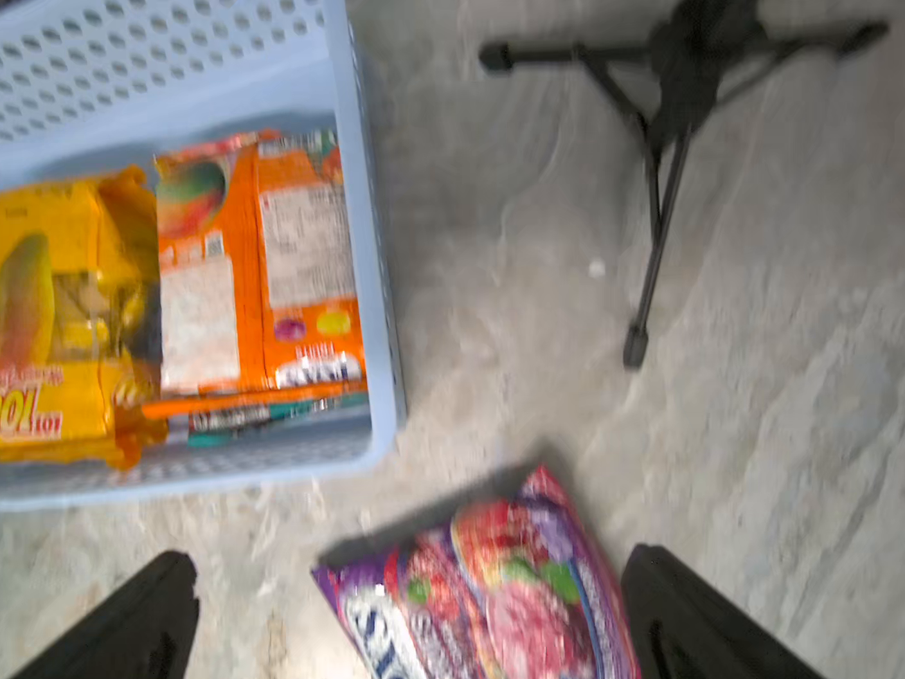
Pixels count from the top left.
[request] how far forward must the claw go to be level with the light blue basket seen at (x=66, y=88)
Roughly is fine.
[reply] 271 mm
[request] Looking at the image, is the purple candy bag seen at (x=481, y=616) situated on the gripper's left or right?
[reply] Right
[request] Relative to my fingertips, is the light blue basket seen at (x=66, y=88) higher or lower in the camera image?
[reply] Higher
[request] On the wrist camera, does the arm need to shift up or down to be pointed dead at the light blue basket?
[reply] Up
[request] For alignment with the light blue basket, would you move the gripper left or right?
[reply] Left
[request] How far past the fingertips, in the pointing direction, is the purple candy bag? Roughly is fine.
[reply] 89 mm
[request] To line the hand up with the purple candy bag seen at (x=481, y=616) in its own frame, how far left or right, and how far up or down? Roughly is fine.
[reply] 39 mm to the right, 114 mm down
